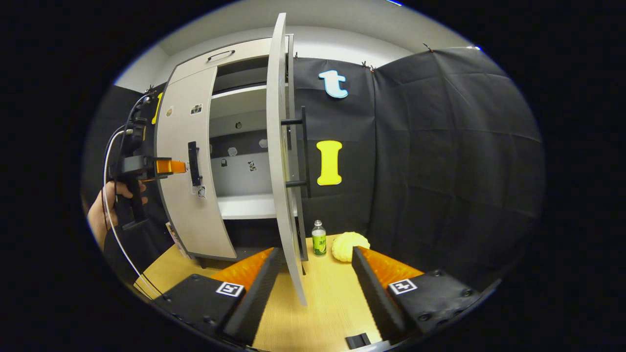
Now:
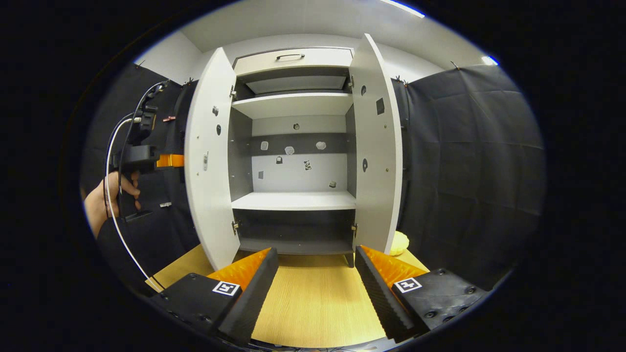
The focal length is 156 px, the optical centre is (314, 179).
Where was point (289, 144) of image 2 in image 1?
[232, 145]
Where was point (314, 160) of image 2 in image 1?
[258, 160]
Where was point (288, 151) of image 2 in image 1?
[231, 152]
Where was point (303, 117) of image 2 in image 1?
[244, 115]
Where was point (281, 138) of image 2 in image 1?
[224, 139]
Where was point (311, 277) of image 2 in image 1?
hidden
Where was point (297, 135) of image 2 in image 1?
[239, 135]
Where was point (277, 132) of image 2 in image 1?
[219, 133]
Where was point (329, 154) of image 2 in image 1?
hidden
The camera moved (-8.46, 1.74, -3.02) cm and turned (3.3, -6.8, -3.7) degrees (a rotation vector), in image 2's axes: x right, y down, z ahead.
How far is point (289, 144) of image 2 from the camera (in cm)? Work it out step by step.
Match in image 1: (232, 145)
Lens distortion: too large to triangulate
Depth: about 37.4 cm
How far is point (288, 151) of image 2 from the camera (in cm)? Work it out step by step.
Match in image 1: (231, 152)
Lens distortion: too large to triangulate
Depth: about 37.7 cm
